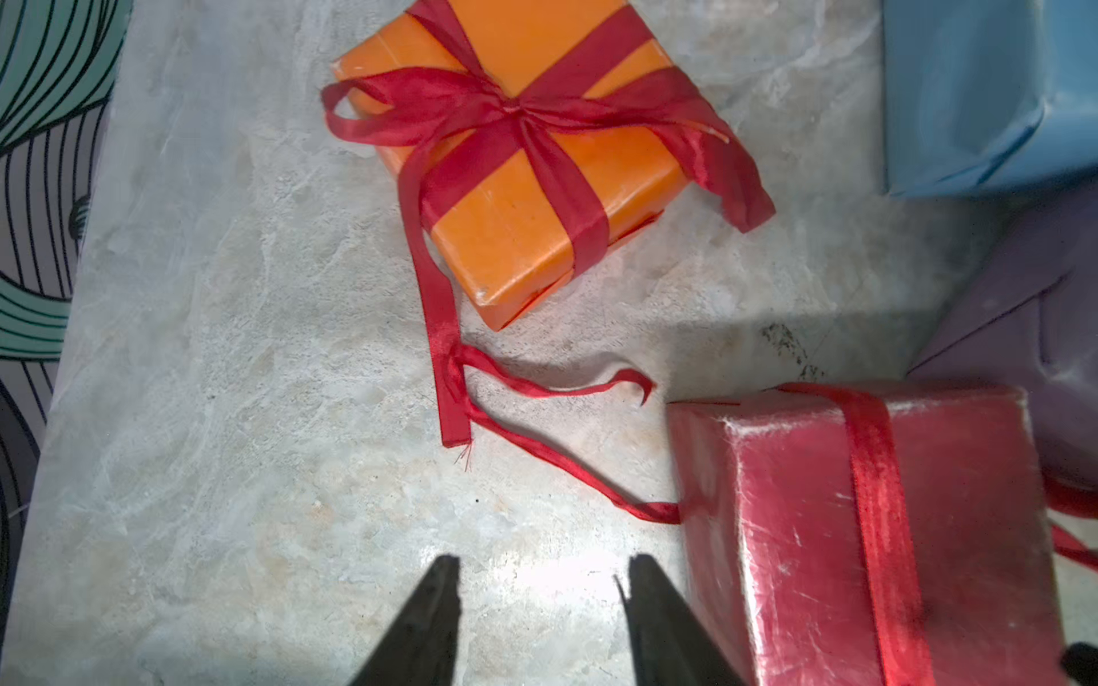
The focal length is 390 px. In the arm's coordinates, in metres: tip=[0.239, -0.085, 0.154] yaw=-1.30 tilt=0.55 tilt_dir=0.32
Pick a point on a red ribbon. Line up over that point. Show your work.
Red ribbon: at (444, 103)
Spot straight below the gripper: (548, 456)
Gap right in the picture ≈ -0.046 m
Gap up in the picture ≈ 0.159 m
Picture right, in the arm's axes = (cos(yaw), sin(yaw)) = (cos(-1.30), sin(-1.30)) = (0.267, -0.964)
Picture up, in the arm's axes = (-sin(yaw), cos(yaw)) = (0.964, 0.267)
Move = gap right × picture right + gap up × picture up = -0.046 × (0.267, -0.964) + 0.159 × (0.964, 0.267) = (0.141, 0.087) m
New position = tip + move = (0.239, -0.085) + (0.141, 0.087) = (0.380, 0.002) m
Length of the move = √(0.141² + 0.087²) = 0.166 m
Lined up before moving (within 0.02 m)? 0.166 ≥ 0.02, so no
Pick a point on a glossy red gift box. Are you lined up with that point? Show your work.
Glossy red gift box: at (779, 589)
Spot straight below the gripper: (548, 456)
Gap right in the picture ≈ 0.099 m
Gap up in the picture ≈ -0.039 m
Picture right, in the arm's axes = (cos(yaw), sin(yaw)) = (cos(-1.30), sin(-1.30)) = (0.267, -0.964)
Picture up, in the arm's axes = (-sin(yaw), cos(yaw)) = (0.964, 0.267)
Move = gap right × picture right + gap up × picture up = 0.099 × (0.267, -0.964) + (-0.039) × (0.964, 0.267) = (-0.011, -0.106) m
New position = tip + move = (0.239, -0.085) + (-0.011, -0.106) = (0.228, -0.191) m
Length of the move = √((-0.011)² + (-0.106)²) = 0.107 m
Lined up (within 0.02 m)? 0.107 ≥ 0.02, so no
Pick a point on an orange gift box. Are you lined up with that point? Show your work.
Orange gift box: at (501, 239)
Spot straight below the gripper: (548, 456)
Gap right in the picture ≈ -0.020 m
Gap up in the picture ≈ 0.103 m
Picture right, in the arm's axes = (cos(yaw), sin(yaw)) = (cos(-1.30), sin(-1.30)) = (0.267, -0.964)
Picture up, in the arm's axes = (-sin(yaw), cos(yaw)) = (0.964, 0.267)
Move = gap right × picture right + gap up × picture up = -0.020 × (0.267, -0.964) + 0.103 × (0.964, 0.267) = (0.094, 0.047) m
New position = tip + move = (0.239, -0.085) + (0.094, 0.047) = (0.333, -0.038) m
Length of the move = √(0.094² + 0.047²) = 0.105 m
Lined up (within 0.02 m)? 0.105 ≥ 0.02, so no
